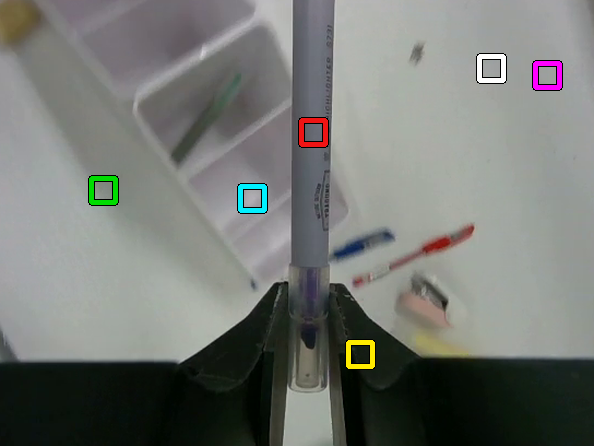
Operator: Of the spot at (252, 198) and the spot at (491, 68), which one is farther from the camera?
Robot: The spot at (491, 68).
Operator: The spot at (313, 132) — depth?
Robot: 0.119 m.
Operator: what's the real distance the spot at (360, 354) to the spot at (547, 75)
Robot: 0.530 m.
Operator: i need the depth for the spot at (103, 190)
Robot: 0.348 m.
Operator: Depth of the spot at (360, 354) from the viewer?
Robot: 0.080 m.
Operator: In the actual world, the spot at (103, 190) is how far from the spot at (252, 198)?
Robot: 0.122 m.
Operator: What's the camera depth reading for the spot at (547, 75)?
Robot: 0.488 m.
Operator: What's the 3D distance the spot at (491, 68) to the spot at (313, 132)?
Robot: 0.427 m.
